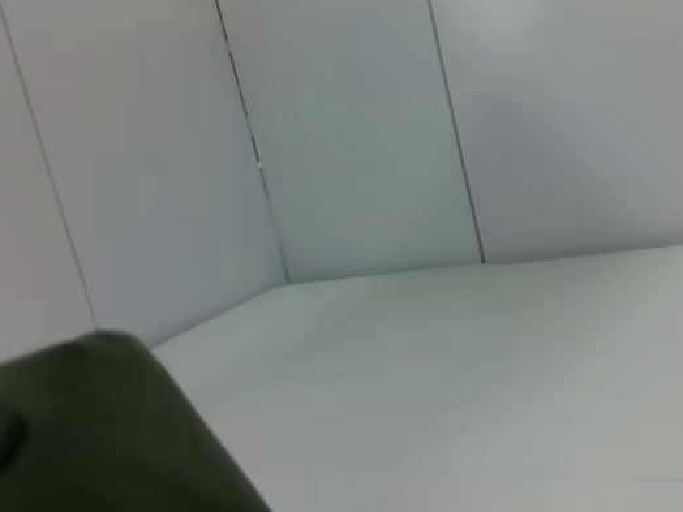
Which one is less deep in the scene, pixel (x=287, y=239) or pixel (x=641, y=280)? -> pixel (x=641, y=280)
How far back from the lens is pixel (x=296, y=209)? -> 1.311 m
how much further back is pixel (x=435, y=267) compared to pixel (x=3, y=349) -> 0.194 m
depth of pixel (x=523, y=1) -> 0.988 m
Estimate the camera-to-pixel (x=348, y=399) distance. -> 0.728 m
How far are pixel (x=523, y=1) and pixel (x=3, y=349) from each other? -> 0.774 m
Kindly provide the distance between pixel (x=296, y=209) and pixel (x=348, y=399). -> 0.626 m
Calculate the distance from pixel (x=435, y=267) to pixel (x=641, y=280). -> 0.364 m
